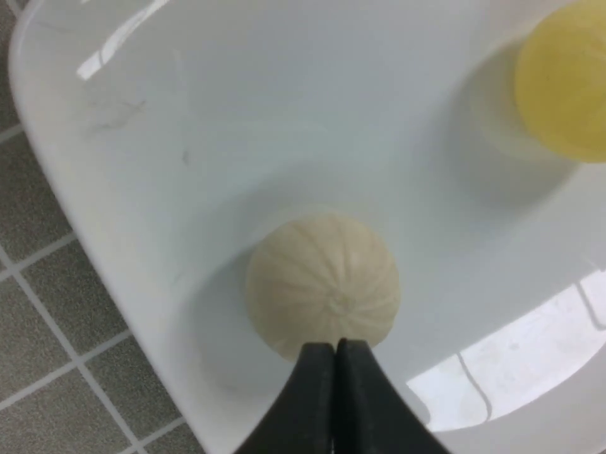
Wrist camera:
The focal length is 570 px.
Query: distance the cream bun seen at x=324, y=284 and the spot at pixel x=440, y=32
(in millimeters)
Result: Around 102 millimetres, point to point.
Query: distance the spot at pixel x=311, y=239 and the yellow bun seen at x=596, y=79
(in millimeters)
Result: Around 104 millimetres, point to point.
Query: distance the spot at pixel x=169, y=295 and the spot at pixel x=177, y=306
(in millimeters)
Result: Around 5 millimetres, point to point.
Query: distance the spot at pixel x=168, y=239 and the spot at pixel x=147, y=374
(in millimeters)
Result: Around 51 millimetres, point to point.
Query: Quick sanity check: the yellow bun seen at x=596, y=79 more than 120 millimetres out from the camera?
Result: Yep.
